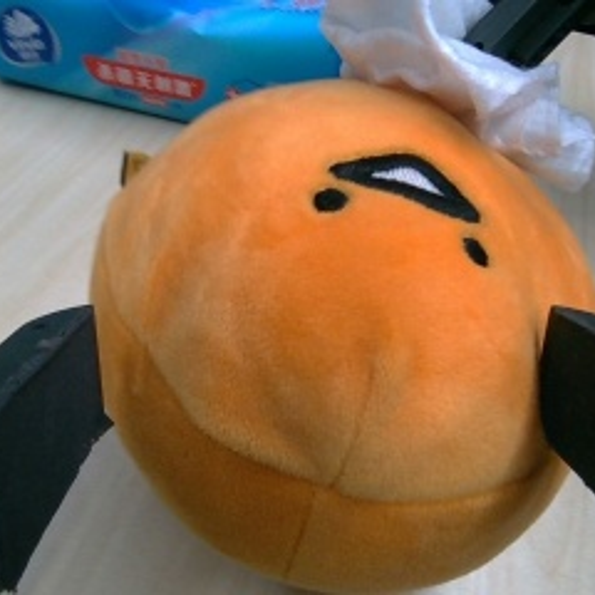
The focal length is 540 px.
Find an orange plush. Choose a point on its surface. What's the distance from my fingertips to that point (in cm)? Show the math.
Where the fingertips would meet: pixel (316, 333), depth ≈ 11.4 cm
Orange plush: pixel (338, 259), depth ≈ 9.4 cm
Forward = object depth - fingertip depth = 9.4 - 11.4 = -2.0 cm
Right of the fingertips ≈ 0.2 cm
Down from the fingertips ≈ -1.4 cm
Straight-line distance = √(forward² + right² + down²) = √((-2.0)² + 0.2² + (-1.4)²) = 2.4 cm
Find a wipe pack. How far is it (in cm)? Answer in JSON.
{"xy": [154, 55], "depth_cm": 24.6}
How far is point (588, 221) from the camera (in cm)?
25.7
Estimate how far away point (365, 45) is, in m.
0.129
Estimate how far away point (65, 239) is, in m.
0.221
